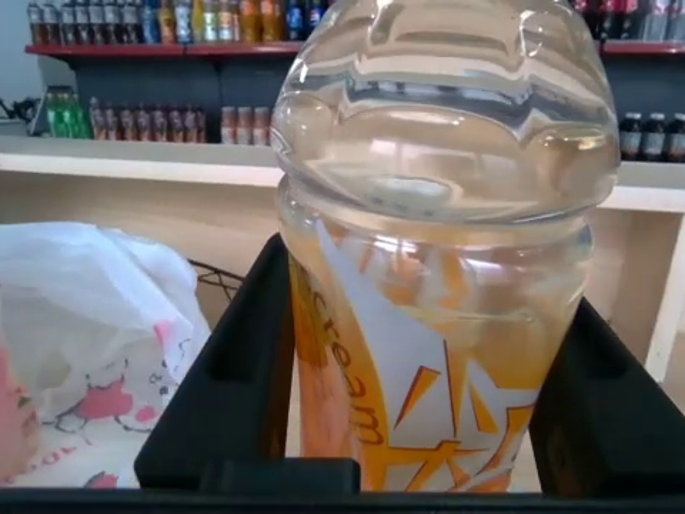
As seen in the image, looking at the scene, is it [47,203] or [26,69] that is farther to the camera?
[26,69]

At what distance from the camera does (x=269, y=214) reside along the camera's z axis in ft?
1.828

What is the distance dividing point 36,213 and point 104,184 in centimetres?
12.4

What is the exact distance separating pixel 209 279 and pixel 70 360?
0.206 meters

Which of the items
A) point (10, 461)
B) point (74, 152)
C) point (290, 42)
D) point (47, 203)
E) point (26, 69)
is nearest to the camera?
point (10, 461)

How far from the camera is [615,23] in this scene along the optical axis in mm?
1417

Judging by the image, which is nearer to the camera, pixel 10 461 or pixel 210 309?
pixel 10 461

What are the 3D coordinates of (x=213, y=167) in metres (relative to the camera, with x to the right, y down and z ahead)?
(-0.123, -0.085, 0.451)

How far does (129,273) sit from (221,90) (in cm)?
156.1

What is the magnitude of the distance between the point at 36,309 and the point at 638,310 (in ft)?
1.657

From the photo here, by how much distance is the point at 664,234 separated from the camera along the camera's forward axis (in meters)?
0.370

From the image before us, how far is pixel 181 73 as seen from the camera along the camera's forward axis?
1.759 metres

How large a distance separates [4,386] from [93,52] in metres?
1.633

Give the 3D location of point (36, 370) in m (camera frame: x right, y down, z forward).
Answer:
(-0.233, 0.087, 0.365)

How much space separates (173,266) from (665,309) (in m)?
0.402

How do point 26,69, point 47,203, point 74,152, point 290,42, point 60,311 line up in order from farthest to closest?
point 26,69, point 290,42, point 47,203, point 74,152, point 60,311

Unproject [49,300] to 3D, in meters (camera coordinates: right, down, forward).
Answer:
(-0.225, 0.033, 0.368)

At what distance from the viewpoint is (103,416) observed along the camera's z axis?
0.370 meters

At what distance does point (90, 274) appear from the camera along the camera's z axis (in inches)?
14.60

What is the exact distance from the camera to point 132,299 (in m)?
0.371

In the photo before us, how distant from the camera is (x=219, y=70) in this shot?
1.740m

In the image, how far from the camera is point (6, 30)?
2.162 metres

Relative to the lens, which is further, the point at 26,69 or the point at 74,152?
the point at 26,69
